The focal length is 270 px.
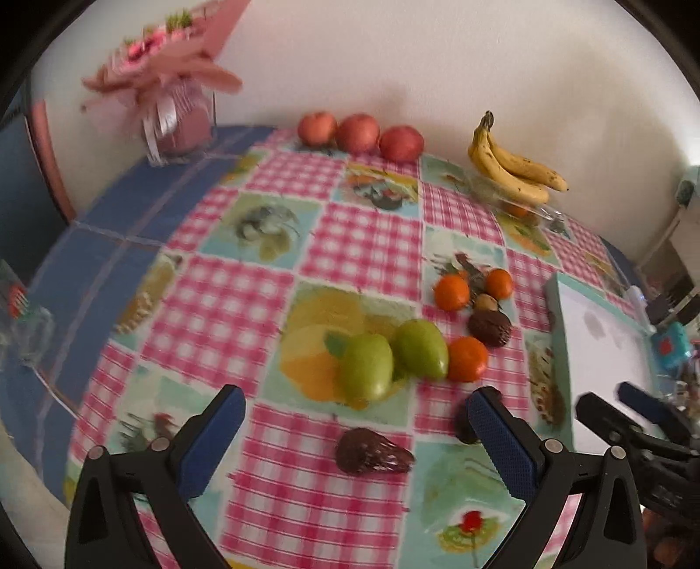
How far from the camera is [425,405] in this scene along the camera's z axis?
200mm

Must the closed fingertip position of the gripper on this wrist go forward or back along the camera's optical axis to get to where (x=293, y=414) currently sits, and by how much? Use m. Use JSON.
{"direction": "forward", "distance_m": 0.052}

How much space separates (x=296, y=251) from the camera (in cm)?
26.7

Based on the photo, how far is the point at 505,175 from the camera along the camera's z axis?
0.323 m

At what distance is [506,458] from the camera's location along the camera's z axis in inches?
2.72

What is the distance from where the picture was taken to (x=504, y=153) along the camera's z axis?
13.11 inches

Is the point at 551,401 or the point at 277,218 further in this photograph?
the point at 277,218

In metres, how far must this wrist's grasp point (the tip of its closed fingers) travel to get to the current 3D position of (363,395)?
0.052

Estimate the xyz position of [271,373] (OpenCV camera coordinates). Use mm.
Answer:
(-65, 50, 197)

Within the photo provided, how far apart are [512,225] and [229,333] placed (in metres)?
0.420

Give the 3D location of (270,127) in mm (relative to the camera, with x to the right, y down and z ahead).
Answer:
(-177, -379, 451)

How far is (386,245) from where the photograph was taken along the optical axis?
0.952ft

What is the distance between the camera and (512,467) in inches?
2.54

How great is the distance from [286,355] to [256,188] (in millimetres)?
238

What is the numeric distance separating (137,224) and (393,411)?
1.251ft

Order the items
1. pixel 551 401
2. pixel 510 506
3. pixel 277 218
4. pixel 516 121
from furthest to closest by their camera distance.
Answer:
pixel 516 121
pixel 277 218
pixel 551 401
pixel 510 506

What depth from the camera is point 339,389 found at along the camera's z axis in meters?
0.198

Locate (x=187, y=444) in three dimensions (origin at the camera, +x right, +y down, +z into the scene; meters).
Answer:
(-0.051, 0.041, 0.062)

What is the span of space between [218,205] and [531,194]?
459mm

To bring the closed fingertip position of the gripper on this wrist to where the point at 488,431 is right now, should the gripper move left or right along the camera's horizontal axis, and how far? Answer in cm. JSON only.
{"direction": "right", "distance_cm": 5.0}

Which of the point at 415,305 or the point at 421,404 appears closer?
the point at 421,404

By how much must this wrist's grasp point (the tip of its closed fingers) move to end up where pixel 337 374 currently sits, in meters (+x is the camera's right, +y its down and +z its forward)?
(-0.013, 0.016, 0.074)

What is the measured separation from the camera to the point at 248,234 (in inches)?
10.71

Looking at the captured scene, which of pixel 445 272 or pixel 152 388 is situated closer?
pixel 152 388

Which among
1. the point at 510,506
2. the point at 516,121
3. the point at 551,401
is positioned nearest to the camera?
the point at 510,506

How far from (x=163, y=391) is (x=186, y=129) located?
1.372 feet

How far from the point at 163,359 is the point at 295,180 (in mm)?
276
